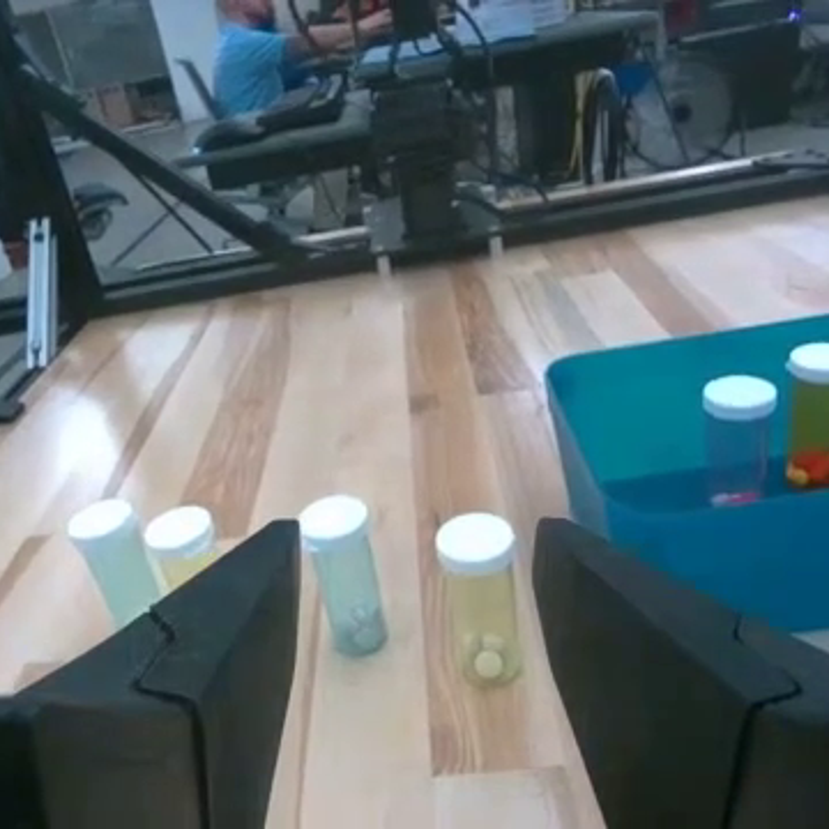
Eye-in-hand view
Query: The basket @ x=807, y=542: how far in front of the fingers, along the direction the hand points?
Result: 120 mm
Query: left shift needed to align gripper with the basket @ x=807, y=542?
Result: no
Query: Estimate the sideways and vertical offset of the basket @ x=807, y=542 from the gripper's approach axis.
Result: right by 140 mm and down by 67 mm
